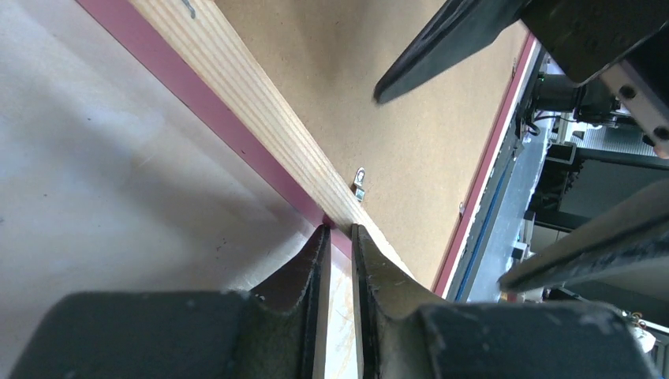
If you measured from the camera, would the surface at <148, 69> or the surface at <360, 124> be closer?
surface at <148, 69>
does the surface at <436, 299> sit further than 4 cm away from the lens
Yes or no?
yes
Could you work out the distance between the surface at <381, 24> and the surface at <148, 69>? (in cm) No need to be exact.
10
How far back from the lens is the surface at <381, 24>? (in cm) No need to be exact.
15
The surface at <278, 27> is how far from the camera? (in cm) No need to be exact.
11
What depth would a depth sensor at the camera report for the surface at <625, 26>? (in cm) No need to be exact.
12
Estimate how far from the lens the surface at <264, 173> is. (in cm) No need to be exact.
12
